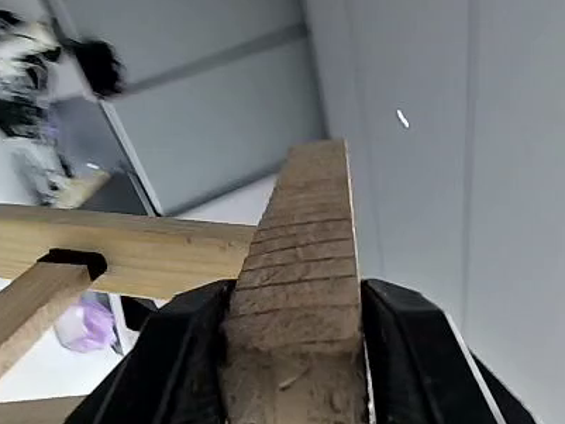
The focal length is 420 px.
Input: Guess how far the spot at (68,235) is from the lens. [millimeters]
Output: 190 mm from the camera.
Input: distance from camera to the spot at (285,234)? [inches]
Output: Maybe 4.5 in.
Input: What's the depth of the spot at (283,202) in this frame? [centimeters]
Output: Somewhere near 13.4 cm.
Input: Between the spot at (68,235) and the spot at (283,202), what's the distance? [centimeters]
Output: approx 11.1 cm
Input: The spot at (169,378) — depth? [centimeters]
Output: Depth: 6.3 cm.
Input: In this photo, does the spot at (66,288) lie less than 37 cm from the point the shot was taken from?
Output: yes
